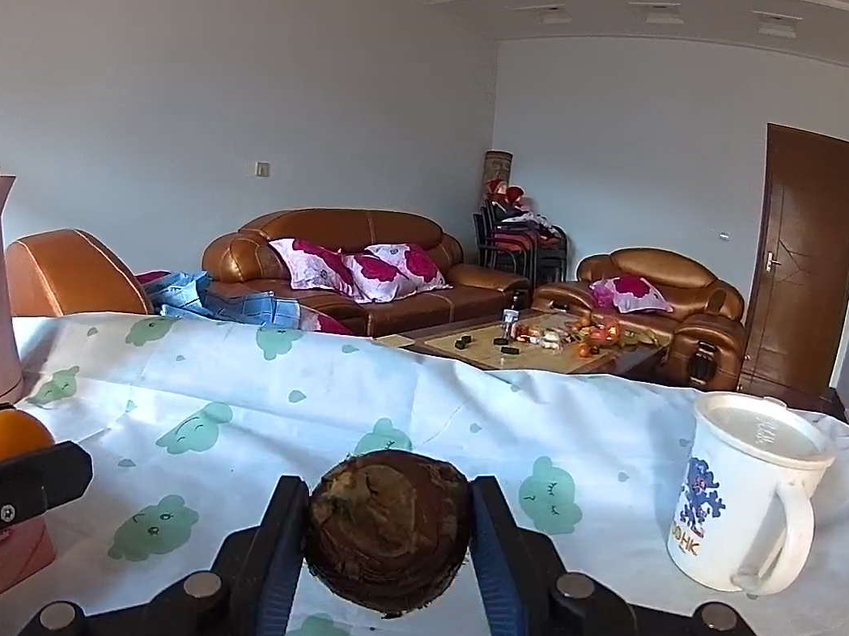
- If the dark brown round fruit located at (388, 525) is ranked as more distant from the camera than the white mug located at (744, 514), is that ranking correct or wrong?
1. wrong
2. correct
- 1
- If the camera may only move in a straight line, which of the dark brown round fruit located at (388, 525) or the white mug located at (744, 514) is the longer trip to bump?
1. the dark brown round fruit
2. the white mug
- 2
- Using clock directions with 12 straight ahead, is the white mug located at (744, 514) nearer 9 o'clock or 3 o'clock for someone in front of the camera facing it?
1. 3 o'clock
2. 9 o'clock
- 2
